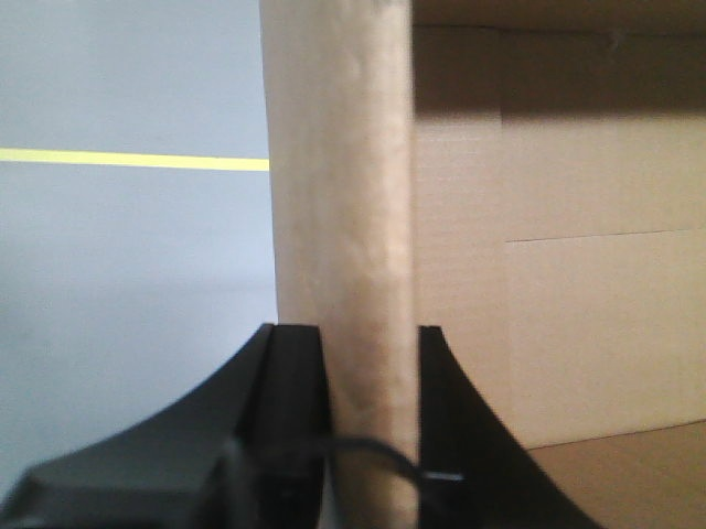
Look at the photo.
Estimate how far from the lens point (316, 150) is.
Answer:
It's 106 millimetres away.
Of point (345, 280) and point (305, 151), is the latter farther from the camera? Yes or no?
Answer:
Yes
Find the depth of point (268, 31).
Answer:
Roughly 177 millimetres from the viewpoint.
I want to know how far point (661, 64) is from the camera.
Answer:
About 368 millimetres from the camera.
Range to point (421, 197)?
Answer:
That's 327 millimetres.
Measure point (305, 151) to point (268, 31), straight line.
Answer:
Around 79 millimetres, point to point.
